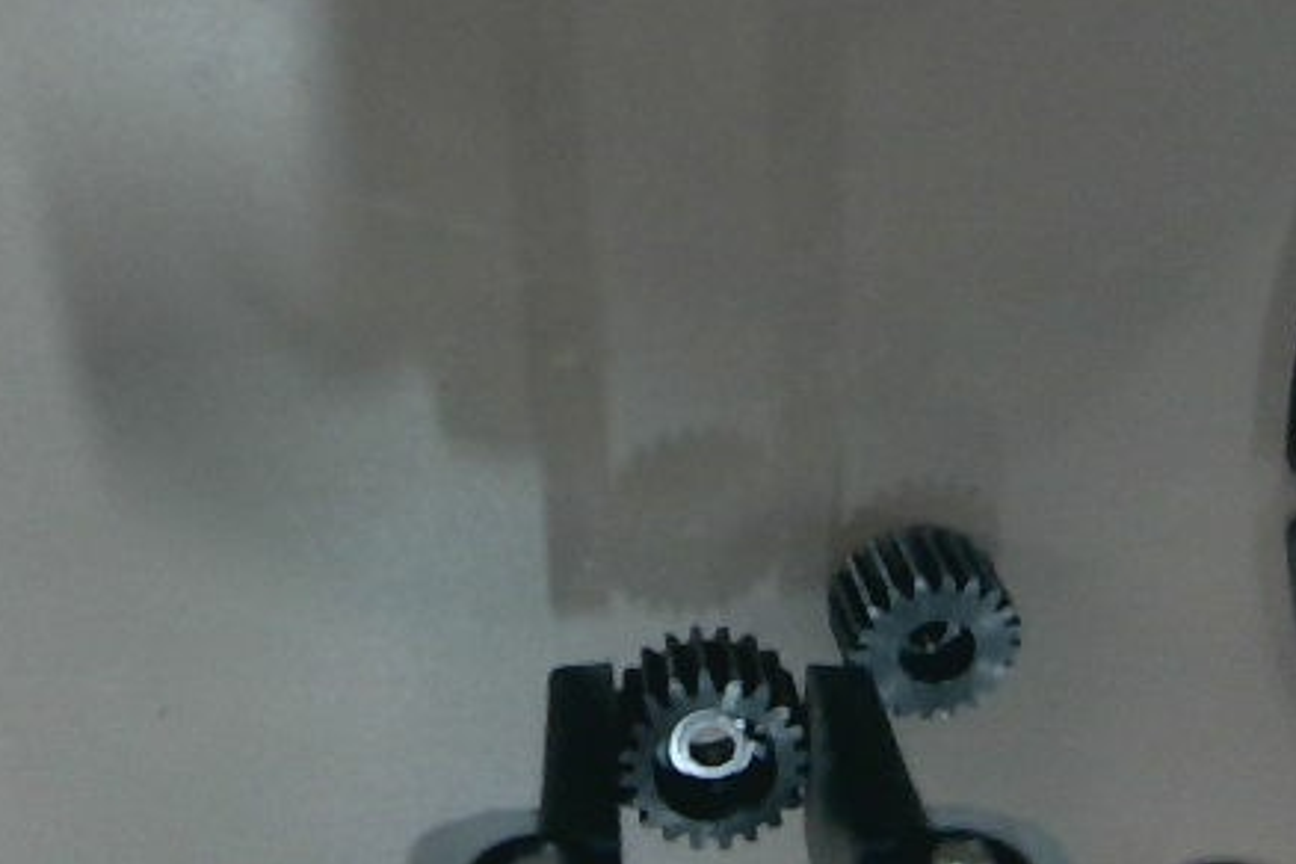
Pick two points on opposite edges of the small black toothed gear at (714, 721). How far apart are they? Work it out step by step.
True size ~ 2.3 cm
Opposite edges: (714, 634), (714, 841)
Size in the image = 841 - 634 = 207 px
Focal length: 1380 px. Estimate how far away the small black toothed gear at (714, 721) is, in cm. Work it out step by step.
Depth = focal length * true size / size in the image = 1380 * 2.3 / 207 = 15.3 cm
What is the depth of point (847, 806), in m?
0.132
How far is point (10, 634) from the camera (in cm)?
17.8
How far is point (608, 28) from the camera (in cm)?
15.1
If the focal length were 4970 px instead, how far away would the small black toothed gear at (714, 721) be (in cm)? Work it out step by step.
Depth = focal length * true size / size in the image = 4970 * 2.3 / 207 = 55.2 cm
